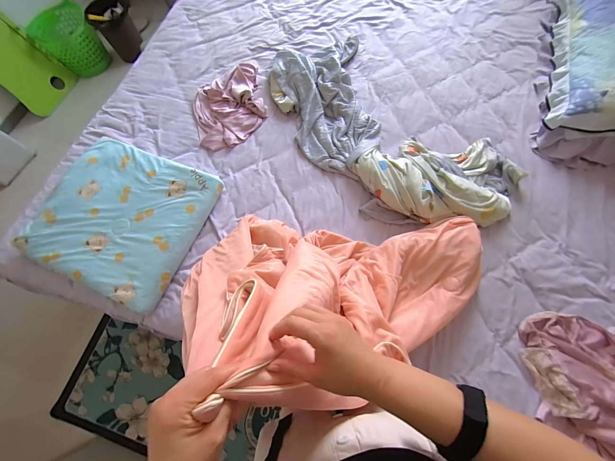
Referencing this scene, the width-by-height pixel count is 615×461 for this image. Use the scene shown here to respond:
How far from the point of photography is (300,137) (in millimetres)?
979

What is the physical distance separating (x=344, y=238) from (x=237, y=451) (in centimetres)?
99.0

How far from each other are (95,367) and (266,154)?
1252mm

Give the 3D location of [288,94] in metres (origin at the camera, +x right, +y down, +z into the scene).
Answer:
(-0.073, -0.529, 1.025)

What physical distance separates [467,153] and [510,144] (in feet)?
0.60

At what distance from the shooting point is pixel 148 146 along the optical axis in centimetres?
101.3

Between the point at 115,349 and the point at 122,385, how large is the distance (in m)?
0.16

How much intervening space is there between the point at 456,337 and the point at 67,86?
115.35 inches

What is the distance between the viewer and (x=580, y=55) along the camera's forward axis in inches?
36.00

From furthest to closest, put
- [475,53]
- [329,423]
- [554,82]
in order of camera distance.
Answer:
[475,53] → [554,82] → [329,423]

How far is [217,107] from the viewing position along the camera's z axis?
104.9 cm

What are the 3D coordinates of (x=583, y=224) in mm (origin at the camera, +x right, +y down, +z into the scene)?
(886, -19, 848)

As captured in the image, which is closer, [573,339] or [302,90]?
[573,339]

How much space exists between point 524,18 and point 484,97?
0.48 meters

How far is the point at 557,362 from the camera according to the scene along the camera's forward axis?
2.279 feet

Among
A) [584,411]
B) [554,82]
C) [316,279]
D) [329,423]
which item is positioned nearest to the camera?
[329,423]

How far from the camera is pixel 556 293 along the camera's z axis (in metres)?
0.78

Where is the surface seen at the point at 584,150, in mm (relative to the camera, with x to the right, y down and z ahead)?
(935, -270, 891)

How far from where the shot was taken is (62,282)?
0.82 metres

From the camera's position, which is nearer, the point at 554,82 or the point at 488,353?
the point at 488,353

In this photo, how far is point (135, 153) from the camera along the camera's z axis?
0.93 meters

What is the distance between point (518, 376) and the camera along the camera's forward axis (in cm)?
70.8

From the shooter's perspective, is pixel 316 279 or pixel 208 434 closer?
pixel 208 434
